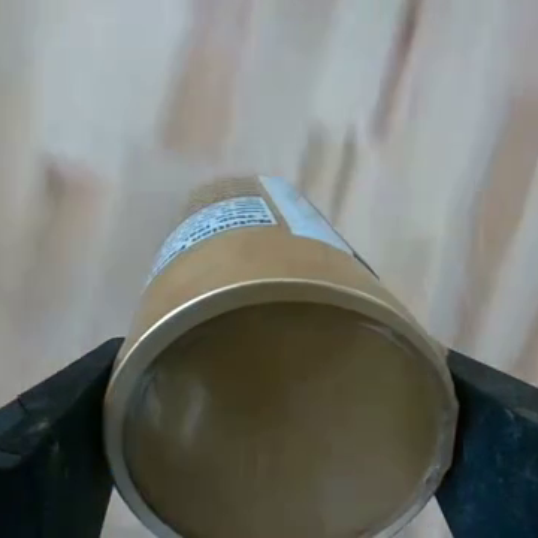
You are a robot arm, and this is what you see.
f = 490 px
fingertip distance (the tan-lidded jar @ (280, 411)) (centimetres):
2.8
